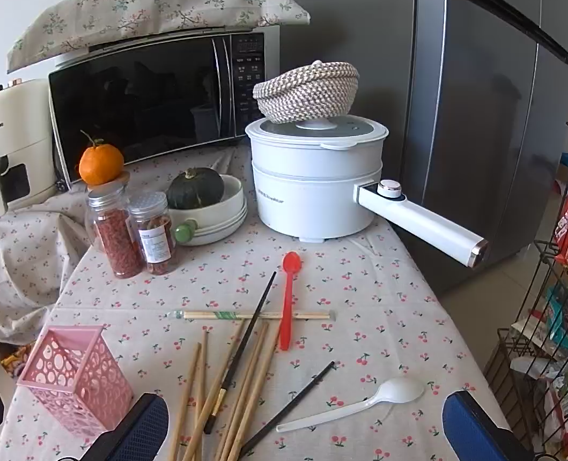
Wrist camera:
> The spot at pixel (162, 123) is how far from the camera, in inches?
24.6 in.
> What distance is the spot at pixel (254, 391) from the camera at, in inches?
11.8 in.
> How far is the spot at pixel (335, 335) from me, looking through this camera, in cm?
37.4 cm.
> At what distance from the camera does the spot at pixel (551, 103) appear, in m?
0.704 m.
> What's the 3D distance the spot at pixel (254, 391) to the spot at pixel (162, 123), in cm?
54.9 cm.
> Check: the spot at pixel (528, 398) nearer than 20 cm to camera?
No.
